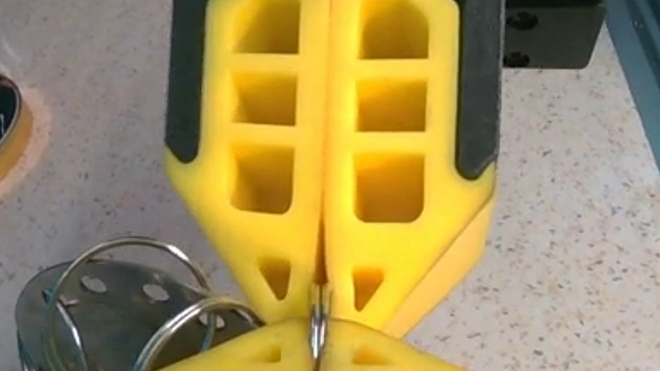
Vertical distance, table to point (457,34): 24 cm
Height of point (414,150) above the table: 23 cm
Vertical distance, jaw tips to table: 21 cm
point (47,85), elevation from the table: 0 cm
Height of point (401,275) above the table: 22 cm
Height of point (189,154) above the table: 23 cm
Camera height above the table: 30 cm
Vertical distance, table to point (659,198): 0 cm
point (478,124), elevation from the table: 23 cm
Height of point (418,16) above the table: 24 cm
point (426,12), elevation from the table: 24 cm
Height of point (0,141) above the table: 2 cm
